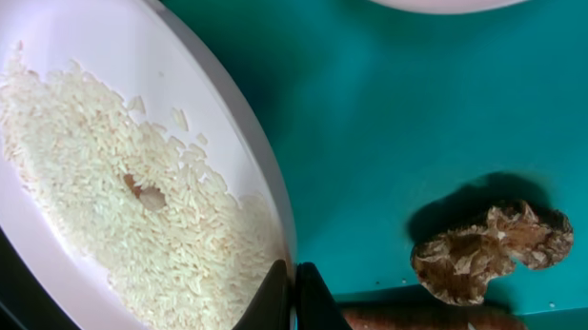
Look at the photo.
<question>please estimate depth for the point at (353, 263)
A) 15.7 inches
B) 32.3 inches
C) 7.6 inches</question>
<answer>C)</answer>
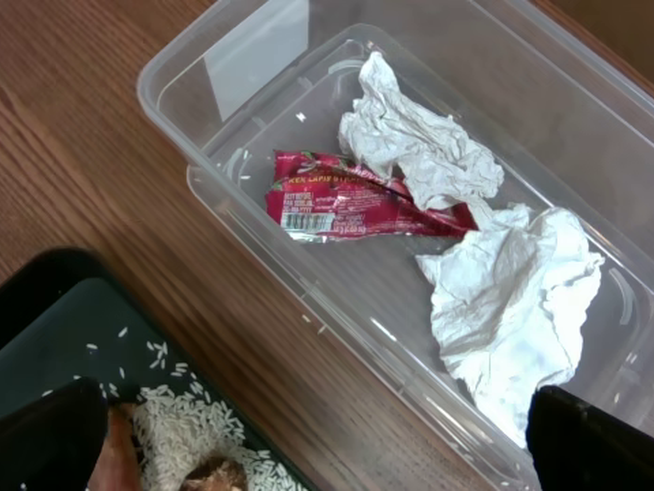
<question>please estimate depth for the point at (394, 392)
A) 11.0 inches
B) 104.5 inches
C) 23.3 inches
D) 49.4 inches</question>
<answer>A)</answer>
